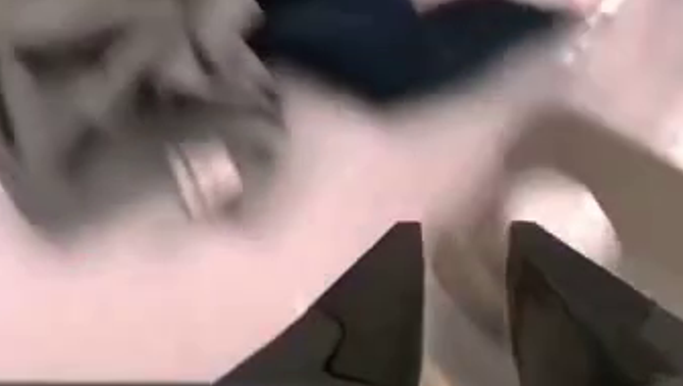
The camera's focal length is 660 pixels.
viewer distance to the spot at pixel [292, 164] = 43.1 centimetres
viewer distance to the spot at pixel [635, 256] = 39.3 centimetres
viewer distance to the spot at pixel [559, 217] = 27.9 centimetres
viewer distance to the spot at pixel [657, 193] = 35.2 centimetres
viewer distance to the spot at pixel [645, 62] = 49.4 centimetres
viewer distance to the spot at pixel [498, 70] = 48.3 centimetres
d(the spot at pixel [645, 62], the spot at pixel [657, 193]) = 18.7 centimetres
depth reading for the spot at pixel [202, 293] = 38.0 centimetres
